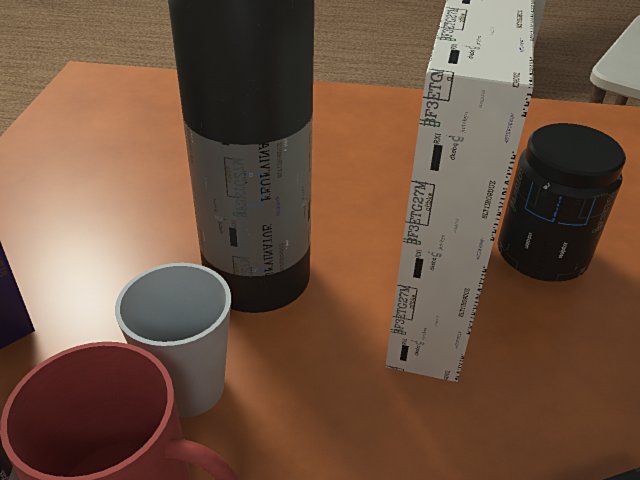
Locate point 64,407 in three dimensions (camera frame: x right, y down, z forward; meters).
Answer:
(-0.147, 0.096, 0.381)

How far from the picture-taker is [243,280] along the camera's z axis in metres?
0.497

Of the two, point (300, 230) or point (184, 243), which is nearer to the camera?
point (300, 230)

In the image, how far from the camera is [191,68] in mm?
395

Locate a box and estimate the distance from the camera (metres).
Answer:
(460,178), 0.363 metres

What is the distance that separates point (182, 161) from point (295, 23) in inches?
12.66

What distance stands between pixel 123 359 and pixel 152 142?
0.375m

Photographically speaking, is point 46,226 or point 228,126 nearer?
point 228,126

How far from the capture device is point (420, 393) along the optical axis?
18.32 inches

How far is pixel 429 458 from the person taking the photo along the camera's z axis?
42.7 centimetres

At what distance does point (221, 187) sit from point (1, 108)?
1.943 meters

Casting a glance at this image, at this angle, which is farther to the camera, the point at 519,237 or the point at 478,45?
the point at 519,237

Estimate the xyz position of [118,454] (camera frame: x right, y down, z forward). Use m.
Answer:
(-0.128, 0.136, 0.420)

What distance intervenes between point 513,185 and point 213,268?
24.8cm

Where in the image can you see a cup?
[177, 316]

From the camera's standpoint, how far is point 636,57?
142.9 cm

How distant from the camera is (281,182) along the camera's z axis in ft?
1.461

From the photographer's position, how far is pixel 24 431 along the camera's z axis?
1.152 ft

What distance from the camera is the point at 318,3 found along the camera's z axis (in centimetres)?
280.9
